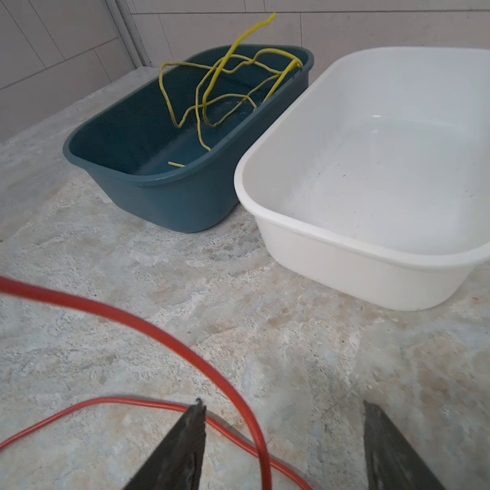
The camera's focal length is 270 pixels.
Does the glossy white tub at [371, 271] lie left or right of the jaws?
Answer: right
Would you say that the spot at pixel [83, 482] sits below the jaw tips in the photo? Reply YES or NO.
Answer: YES
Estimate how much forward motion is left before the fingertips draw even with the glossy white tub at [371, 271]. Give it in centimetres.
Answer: 6.7 cm
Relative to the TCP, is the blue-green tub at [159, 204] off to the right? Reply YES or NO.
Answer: NO
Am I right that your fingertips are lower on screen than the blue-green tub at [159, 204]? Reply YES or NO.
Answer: YES
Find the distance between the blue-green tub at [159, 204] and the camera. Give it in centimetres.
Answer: 21.2 cm
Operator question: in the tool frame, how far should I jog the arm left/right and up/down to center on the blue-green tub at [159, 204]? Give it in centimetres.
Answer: left: 9.3 cm, up: 3.0 cm
